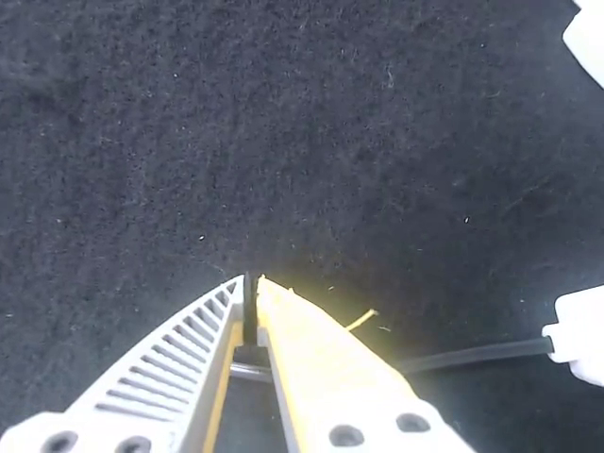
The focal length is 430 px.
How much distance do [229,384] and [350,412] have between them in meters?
0.072

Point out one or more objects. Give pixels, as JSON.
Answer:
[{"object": "thin black cable", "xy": [249, 307]}]

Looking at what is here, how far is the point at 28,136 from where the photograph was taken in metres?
0.153

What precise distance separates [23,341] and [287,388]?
0.104 m

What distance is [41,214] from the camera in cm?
14.8

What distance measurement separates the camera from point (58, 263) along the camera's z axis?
0.145 meters

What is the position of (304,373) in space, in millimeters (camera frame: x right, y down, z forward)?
(3, 31, 88)

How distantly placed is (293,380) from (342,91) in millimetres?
106

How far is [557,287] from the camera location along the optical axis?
0.142m

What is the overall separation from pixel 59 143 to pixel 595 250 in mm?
188

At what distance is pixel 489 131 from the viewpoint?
0.152 metres

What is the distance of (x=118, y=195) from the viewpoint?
149 millimetres

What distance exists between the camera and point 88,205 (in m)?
0.149

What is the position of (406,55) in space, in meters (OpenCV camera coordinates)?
(0.042, -0.060, 0.157)

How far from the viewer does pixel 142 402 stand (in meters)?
0.079
